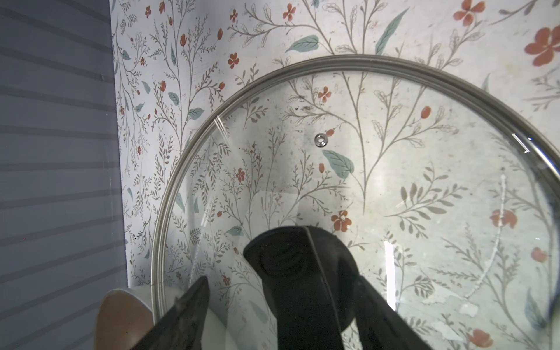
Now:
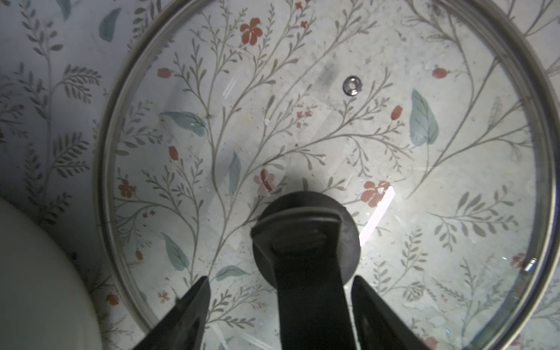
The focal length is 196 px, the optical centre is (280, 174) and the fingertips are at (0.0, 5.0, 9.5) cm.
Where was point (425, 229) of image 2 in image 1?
[392, 230]
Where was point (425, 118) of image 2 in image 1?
[339, 160]
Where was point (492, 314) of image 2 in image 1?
[525, 284]
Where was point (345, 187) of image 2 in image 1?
[321, 227]
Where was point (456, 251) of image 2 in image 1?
[431, 235]
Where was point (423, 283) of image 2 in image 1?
[425, 275]
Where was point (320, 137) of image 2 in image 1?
[292, 204]
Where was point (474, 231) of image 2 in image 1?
[433, 212]
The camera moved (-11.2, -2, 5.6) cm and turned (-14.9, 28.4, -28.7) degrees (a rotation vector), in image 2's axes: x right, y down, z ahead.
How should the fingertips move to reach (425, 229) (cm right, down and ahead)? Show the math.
In image 1: (392, 230)
Lens distortion: small
With the camera's turn undone = (392, 230) rotated by (14.9, -28.4, 28.7) degrees = (263, 193)
Shift in x = 263 - 425 = -162 px
Pixels from centre = 263 - 280 = -17 px
Depth = (focal length × move right - pixels from centre × move ahead) / shift = (196 × (-11.2) - (-17) × 5.6) / (-162) = (-2195.2 - (-95.2)) / (-162) = -2100 / (-162) = 13.0 cm
Right of the camera ≈ 9.6 cm
Down from the camera ≈ 3.4 cm
From the fingertips = (right, down, depth) - fingertips = (9.6, 3.4, 13.0) - (0.0, 5.0, 9.5) = (9.6, -1.6, 3.5) cm
Would the fingertips close on that exact spot? no
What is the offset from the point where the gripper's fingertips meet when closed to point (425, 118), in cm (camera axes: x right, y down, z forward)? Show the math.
In image 1: (339, 160)
Lens distortion: small
With the camera's turn undone = (339, 160) rotated by (14.9, -28.4, 28.7) degrees = (256, 116)
Shift in x = 256 - 425 = -169 px
Pixels from centre = 256 - 280 = -24 px
Depth = (focal length × move right - pixels from centre × move ahead) / shift = (196 × (-11.2) - (-24) × 5.6) / (-169) = (-2195.2 - (-134.4)) / (-169) = -2060.8 / (-169) = 12.2 cm
Right of the camera ≈ 9.0 cm
Down from the camera ≈ -3.2 cm
From the fingertips = (right, down, depth) - fingertips = (9.0, -3.2, 12.2) - (0.0, 5.0, 9.5) = (9.0, -8.2, 2.7) cm
Would the fingertips close on that exact spot? no
